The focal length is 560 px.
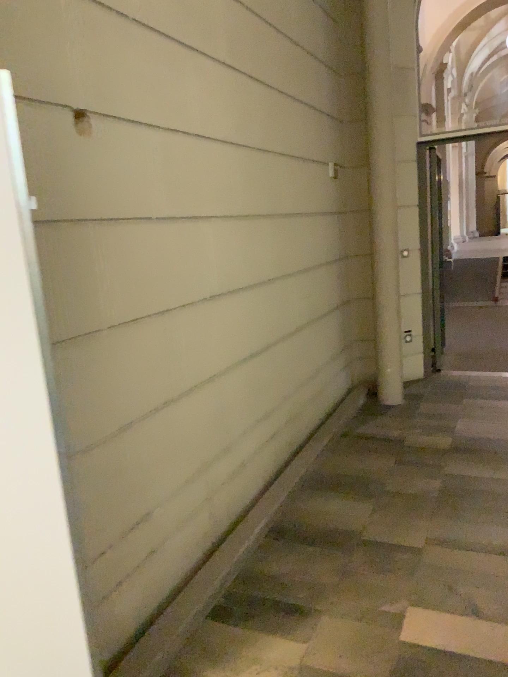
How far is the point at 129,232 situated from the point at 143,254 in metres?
0.12

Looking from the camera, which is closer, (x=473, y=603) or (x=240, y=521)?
(x=473, y=603)

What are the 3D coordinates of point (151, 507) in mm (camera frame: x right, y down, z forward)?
(-431, 747, 2375)

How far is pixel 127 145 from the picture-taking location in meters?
2.21

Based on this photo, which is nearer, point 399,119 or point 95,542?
point 95,542

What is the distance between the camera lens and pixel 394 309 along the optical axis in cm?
459

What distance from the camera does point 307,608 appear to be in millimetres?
2299

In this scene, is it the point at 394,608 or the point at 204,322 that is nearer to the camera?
the point at 394,608

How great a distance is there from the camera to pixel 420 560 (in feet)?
8.34

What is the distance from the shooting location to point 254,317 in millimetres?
3330

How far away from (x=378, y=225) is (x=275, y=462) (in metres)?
2.07

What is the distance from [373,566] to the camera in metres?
2.54

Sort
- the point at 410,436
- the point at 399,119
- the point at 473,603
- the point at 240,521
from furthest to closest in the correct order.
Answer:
the point at 399,119 → the point at 410,436 → the point at 240,521 → the point at 473,603

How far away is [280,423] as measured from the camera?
3684mm

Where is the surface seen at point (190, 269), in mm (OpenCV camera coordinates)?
(-295, -291, 2662)

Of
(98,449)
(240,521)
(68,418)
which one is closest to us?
(68,418)

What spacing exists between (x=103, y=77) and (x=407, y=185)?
2.92 meters

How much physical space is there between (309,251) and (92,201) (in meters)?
2.38

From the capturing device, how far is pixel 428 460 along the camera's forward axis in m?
3.56

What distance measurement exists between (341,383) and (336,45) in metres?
2.91

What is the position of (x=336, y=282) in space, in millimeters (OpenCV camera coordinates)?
(713, -412, 4816)

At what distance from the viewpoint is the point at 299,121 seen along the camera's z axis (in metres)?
4.00

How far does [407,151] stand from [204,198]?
226cm
